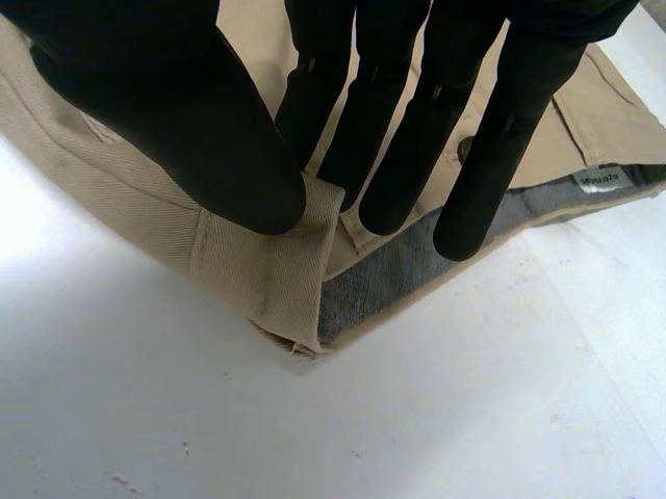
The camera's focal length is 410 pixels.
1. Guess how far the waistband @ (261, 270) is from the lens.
About 12.8 centimeters.
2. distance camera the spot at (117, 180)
About 13.1 centimeters.
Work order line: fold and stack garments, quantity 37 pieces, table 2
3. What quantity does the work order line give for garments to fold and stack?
The work order line gives a quantity of 37 pieces.
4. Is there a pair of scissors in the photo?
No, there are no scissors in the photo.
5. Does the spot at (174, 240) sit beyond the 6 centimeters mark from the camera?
Yes.
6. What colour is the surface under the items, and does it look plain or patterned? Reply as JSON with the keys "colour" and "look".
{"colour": "white", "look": "plain"}
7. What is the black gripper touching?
a tan cloth garment
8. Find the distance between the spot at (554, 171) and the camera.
About 25.3 centimeters.
